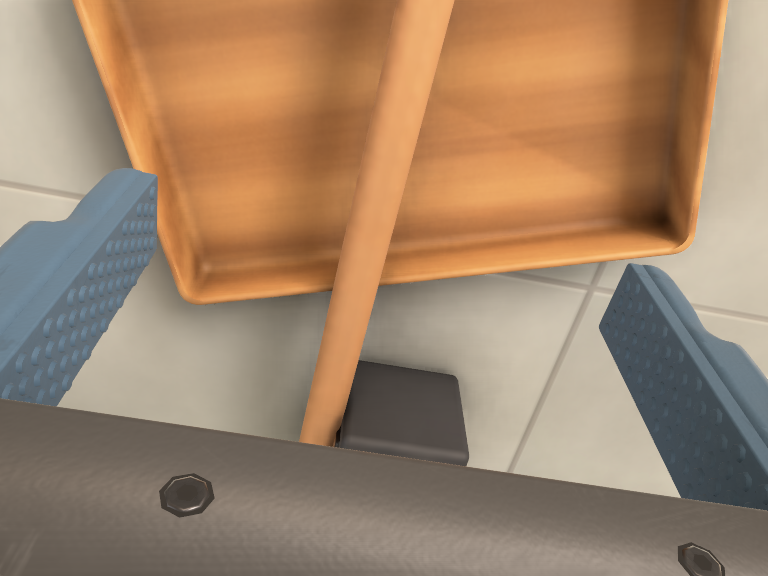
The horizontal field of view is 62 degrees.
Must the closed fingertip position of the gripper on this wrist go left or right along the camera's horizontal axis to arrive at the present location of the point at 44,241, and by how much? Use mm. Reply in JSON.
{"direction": "left", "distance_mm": 60}

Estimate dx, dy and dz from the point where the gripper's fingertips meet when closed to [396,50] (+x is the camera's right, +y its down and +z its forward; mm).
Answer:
(2, -70, 56)

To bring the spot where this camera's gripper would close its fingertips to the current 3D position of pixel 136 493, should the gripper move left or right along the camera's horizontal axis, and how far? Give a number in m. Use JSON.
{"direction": "left", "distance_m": 0.024}

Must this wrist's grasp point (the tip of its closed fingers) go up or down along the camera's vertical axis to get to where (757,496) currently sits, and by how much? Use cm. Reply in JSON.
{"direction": "down", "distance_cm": 4.0}

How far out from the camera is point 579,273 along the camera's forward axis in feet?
1.008

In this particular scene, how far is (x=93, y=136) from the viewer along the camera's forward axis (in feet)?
0.889

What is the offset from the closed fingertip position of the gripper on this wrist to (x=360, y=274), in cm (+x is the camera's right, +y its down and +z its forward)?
(-1.2, 0.2, 10.0)

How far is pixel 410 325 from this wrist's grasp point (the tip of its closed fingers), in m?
0.174

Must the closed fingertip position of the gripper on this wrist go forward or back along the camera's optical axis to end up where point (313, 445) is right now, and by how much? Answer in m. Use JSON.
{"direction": "back", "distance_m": 0.086}

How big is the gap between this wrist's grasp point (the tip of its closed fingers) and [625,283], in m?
0.056

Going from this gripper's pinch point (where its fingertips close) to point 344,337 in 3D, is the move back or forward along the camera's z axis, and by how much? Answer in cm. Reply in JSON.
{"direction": "forward", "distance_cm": 11.7}

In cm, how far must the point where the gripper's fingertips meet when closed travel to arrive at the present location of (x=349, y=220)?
9.7

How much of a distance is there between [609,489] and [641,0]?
22.2cm

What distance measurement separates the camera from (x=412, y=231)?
0.945ft

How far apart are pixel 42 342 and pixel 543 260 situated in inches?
8.28

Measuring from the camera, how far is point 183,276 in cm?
27.6

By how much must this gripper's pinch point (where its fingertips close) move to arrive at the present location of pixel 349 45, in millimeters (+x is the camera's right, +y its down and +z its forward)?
(-16, -86, 93)

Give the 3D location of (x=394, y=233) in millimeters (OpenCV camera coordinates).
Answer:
(5, -25, 289)

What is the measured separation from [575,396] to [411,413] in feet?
0.333

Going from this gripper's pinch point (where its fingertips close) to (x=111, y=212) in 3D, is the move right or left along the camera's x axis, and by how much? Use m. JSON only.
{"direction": "left", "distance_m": 0.055}
